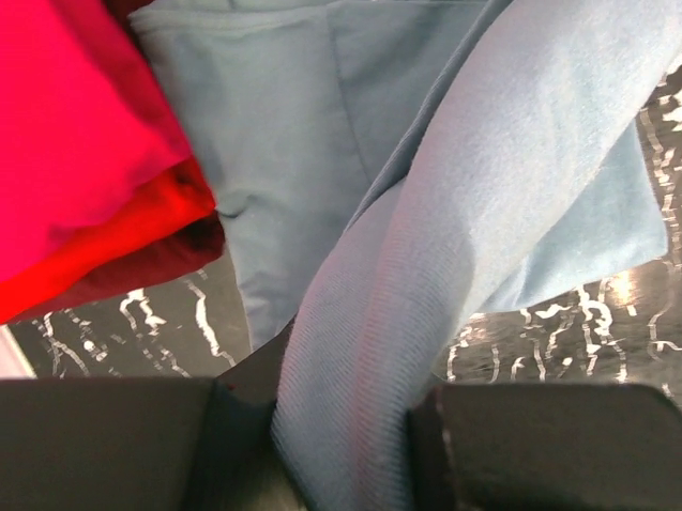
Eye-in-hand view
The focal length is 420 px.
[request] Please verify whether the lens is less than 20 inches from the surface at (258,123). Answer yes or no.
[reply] yes
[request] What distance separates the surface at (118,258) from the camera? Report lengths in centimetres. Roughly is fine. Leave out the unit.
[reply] 24
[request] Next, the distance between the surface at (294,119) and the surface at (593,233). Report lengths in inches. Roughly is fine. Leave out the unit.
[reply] 7
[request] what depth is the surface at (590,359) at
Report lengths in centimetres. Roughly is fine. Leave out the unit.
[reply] 32
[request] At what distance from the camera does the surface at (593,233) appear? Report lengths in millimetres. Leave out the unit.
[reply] 222
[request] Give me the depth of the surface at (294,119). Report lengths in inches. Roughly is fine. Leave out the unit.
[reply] 10
